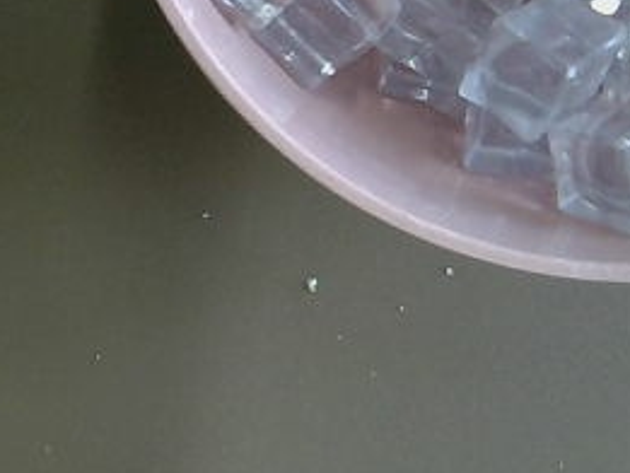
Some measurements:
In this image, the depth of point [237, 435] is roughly 32.2 cm.
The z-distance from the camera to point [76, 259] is 31.3 cm.
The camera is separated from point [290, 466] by 32.4 cm.
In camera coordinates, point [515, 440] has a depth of 32.3 cm.
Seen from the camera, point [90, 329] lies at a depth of 31.7 cm.
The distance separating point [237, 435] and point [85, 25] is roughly 12.4 cm.
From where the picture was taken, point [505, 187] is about 25.1 cm away.
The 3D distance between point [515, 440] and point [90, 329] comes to 12.3 cm.
